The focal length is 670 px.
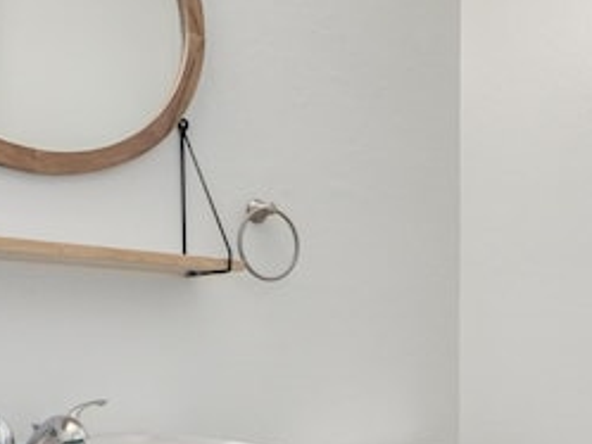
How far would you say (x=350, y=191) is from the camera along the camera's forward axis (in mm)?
1544

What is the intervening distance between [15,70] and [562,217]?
1.16 m

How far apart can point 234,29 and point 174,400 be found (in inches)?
28.8

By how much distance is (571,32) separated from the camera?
1.62 meters

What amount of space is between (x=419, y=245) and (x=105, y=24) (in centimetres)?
84

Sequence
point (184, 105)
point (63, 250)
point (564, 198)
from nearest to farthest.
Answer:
1. point (63, 250)
2. point (184, 105)
3. point (564, 198)

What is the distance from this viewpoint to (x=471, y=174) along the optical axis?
5.88 feet

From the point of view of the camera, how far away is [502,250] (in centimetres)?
168

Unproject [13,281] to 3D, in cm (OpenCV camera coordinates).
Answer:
(-43, 10, 109)

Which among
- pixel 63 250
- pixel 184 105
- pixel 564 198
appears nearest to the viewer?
pixel 63 250

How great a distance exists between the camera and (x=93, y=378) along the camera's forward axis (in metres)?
1.14

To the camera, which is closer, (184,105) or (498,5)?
(184,105)

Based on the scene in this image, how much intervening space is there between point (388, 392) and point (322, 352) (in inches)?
9.0

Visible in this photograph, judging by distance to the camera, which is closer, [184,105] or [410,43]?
[184,105]

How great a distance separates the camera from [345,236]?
1519 millimetres

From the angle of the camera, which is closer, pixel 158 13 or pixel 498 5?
pixel 158 13

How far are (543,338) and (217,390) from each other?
2.64ft

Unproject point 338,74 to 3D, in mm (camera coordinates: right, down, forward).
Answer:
(108, -319, 1572)

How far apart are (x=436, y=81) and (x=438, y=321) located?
63cm

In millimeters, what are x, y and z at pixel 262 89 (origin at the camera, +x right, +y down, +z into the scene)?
(-56, -259, 1440)

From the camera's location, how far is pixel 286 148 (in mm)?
1453

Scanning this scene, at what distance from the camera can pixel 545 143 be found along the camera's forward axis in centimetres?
163

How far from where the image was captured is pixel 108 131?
4.03ft
